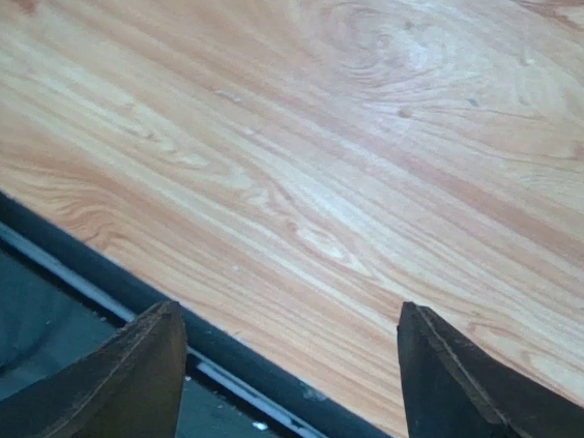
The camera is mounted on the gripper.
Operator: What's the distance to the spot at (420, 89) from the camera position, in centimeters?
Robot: It's 26.8 cm away.
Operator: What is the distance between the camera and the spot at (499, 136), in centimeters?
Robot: Approximately 25.9 cm.
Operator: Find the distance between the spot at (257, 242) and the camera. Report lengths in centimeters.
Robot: Estimated at 32.5 cm.
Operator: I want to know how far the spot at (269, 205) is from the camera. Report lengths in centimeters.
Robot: About 31.6 cm.
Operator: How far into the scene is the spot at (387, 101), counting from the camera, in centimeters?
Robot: It's 27.5 cm away.
